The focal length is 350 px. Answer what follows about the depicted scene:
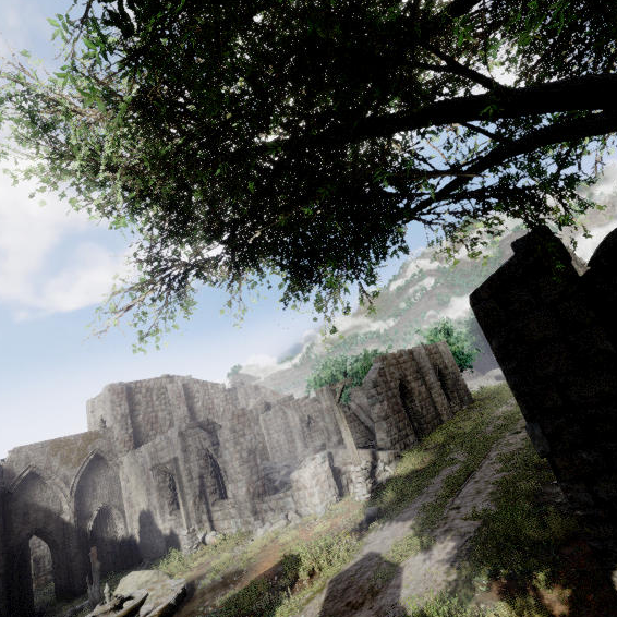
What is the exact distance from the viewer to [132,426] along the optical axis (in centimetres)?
2987

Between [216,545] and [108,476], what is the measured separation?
1526 cm

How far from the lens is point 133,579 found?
1396 centimetres

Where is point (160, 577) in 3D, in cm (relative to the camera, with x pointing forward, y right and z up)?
(1430, -586, -1075)

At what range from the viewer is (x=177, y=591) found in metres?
11.1

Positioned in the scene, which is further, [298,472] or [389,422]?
[389,422]

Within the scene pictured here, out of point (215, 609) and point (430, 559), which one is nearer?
point (430, 559)

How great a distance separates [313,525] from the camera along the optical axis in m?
13.4

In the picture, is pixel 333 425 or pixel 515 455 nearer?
pixel 515 455

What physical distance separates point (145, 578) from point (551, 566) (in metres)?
14.7

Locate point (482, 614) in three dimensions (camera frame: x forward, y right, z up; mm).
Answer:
(5673, 2822, -4949)

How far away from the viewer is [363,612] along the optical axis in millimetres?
6820

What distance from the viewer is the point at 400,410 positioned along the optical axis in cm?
2200

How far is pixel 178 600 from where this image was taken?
35.5 feet

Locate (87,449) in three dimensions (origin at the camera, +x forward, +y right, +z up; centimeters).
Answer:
(2670, -1644, -1058)

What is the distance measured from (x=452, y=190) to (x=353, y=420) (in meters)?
29.4

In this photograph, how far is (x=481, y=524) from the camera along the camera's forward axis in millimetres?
8268

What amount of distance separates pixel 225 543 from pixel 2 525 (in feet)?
53.1

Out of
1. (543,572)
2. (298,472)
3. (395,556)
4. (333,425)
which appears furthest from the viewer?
(333,425)

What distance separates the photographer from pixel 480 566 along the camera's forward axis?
22.2 feet

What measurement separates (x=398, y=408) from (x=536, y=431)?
1808 centimetres

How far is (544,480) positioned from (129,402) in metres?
30.4

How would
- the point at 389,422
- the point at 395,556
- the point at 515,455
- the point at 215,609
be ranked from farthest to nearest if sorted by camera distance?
the point at 389,422, the point at 515,455, the point at 215,609, the point at 395,556
